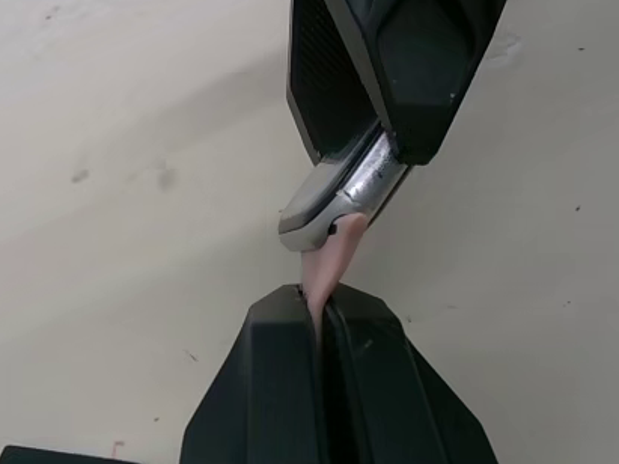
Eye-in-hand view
Prompt: hey which is further back, point (196, 431) or point (446, 83)
Response: point (446, 83)

Prompt: Which is closer: the pale pink strap @ (326, 271), point (85, 20)?
Response: the pale pink strap @ (326, 271)

Prompt: the depth at point (440, 17)? A rough figure will do.
Response: ~10cm

Prompt: Please report the distance between the lens and point (437, 38). A rough figure will do.
Response: ~10cm

Prompt: When you look at this picture and think about how far things are from the camera, which would you say is nearer, point (353, 365) or point (175, 143)?
Response: point (353, 365)

Prompt: what's the real distance point (437, 38) to the pale pink strap @ (326, 271)
A rough figure will do.
Response: ~4cm

